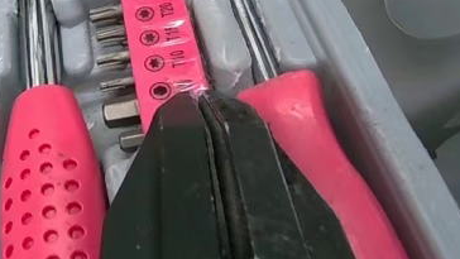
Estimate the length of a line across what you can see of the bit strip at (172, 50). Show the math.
True span: about 1.5 cm
Edge pixels: (130, 60), (197, 45)
Span in the image = sqrt((197 - 130)^2 + (60 - 45)^2) = 69 px
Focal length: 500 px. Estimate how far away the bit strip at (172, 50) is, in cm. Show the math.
Depth = focal length * true span / span in the image = 500 * 1.5 / 69 = 10.9 cm
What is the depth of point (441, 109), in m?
0.246
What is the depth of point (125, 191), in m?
0.073
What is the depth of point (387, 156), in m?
0.089
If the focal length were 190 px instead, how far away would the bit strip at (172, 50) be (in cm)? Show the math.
Depth = focal length * true span / span in the image = 190 * 1.5 / 69 = 4.1 cm
